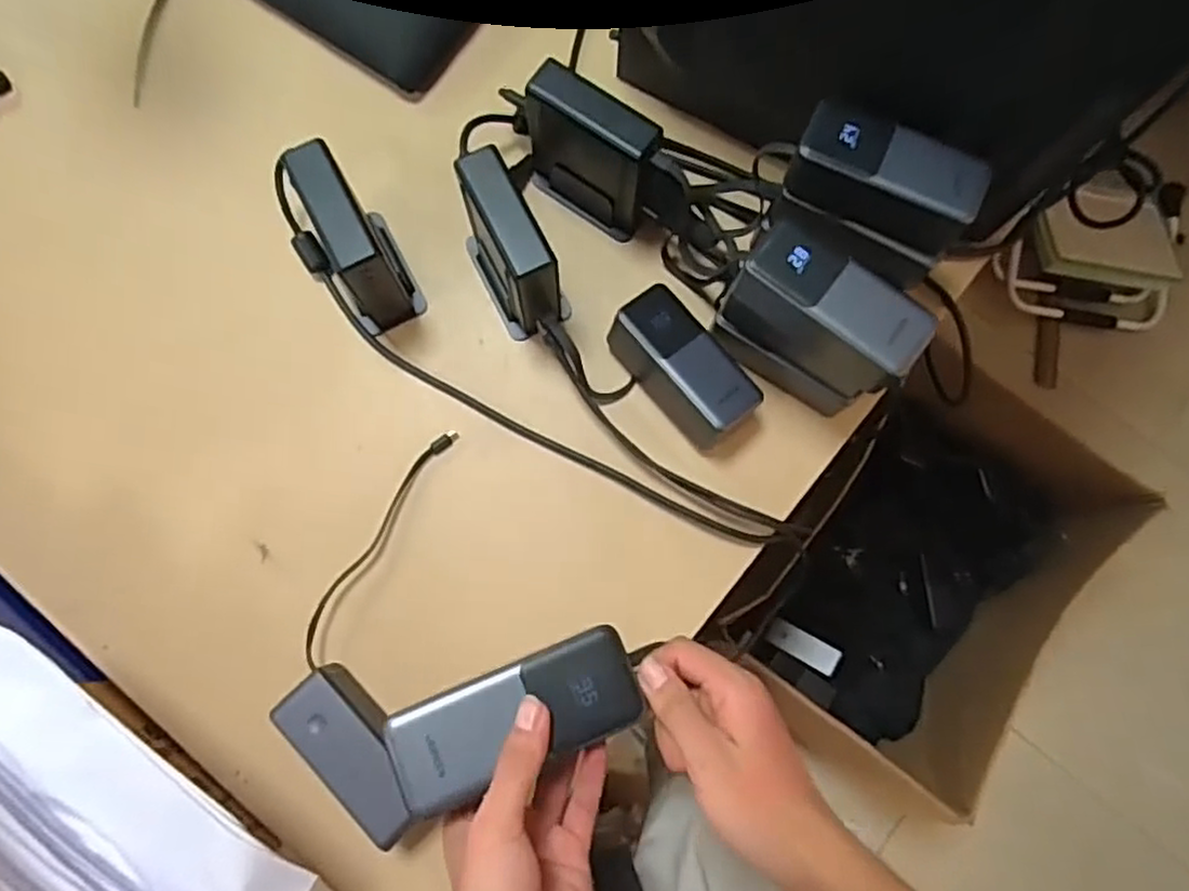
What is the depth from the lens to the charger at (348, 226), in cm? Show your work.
Edges: (281, 154), (408, 321)
Actual size across the view ≈ 16.7 cm
Size in pixels = √((408 − 281)² + (321 − 154)²) = 210 px
Focal length ≈ 740 px
Distance = focal length × actual size / size in pixels = 740 × 16.7 / 210 = 58.8 cm
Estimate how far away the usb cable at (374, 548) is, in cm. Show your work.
Edges: (446, 432), (305, 661)
Actual size across the view ≈ 21.4 cm
Size in pixels = √((446 − 305)² + (661 − 432)²) = 269 px
Distance = focal length × actual size / size in pixels = 740 × 21.4 / 269 = 58.9 cm
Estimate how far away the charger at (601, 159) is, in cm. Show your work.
Edges: (550, 58), (629, 238)
Actual size across the view ≈ 16.2 cm
Size in pixels = √((629 − 550)² + (238 − 58)²) = 197 px
Distance = focal length × actual size / size in pixels = 740 × 16.2 / 197 = 60.9 cm
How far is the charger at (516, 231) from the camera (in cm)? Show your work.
Edges: (462, 154), (548, 320)
Actual size across the view ≈ 14.9 cm
Size in pixels = √((548 − 462)² + (320 − 154)²) = 187 px
Distance = focal length × actual size / size in pixels = 740 × 14.9 / 187 = 59.0 cm
